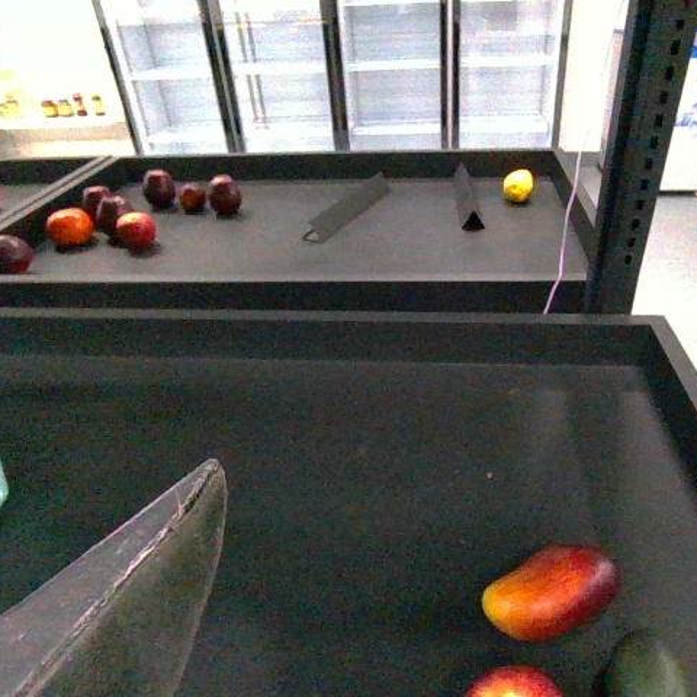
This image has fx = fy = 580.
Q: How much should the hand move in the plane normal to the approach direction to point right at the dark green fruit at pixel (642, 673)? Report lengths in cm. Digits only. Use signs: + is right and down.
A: +15.5, +33.5
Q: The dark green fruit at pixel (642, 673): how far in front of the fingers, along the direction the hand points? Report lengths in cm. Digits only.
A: 16.8
